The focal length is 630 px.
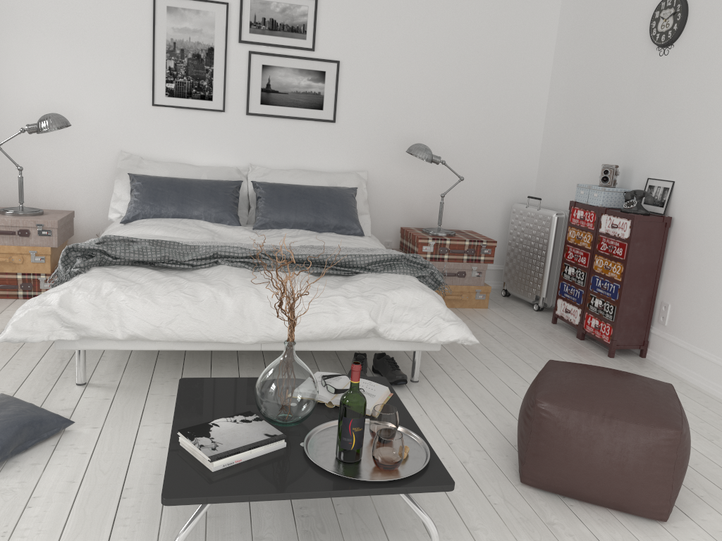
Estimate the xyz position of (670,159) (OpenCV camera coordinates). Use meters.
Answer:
(1.97, -0.71, 3.97)

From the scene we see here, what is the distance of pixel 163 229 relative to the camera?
4.12m

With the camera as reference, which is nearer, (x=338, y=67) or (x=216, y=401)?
(x=216, y=401)

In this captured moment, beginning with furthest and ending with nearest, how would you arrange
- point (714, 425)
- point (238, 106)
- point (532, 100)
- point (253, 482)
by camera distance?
point (532, 100) > point (238, 106) > point (714, 425) > point (253, 482)

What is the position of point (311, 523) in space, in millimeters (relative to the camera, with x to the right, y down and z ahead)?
(-163, 841, 2081)

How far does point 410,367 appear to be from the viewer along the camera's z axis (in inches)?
141

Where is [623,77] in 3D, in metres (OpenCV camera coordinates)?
(1.88, -1.38, 4.46)

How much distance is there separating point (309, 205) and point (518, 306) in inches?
76.1

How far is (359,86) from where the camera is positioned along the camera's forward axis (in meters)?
5.11

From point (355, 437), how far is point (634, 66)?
3689 millimetres

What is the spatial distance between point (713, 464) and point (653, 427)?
790 mm

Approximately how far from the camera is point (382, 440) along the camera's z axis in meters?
1.81

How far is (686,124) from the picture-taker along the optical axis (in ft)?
12.6

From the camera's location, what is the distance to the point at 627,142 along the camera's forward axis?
440 cm

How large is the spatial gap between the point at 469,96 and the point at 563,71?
795 mm

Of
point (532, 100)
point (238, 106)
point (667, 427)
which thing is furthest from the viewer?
point (532, 100)

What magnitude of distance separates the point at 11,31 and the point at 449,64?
3.33m

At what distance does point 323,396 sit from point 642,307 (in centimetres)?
265

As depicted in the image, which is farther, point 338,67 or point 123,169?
point 338,67

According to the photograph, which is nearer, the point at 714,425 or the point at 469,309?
the point at 714,425

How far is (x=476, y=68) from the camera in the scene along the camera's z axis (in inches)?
208

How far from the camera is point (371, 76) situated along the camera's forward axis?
16.8 feet

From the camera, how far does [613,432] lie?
2216 millimetres
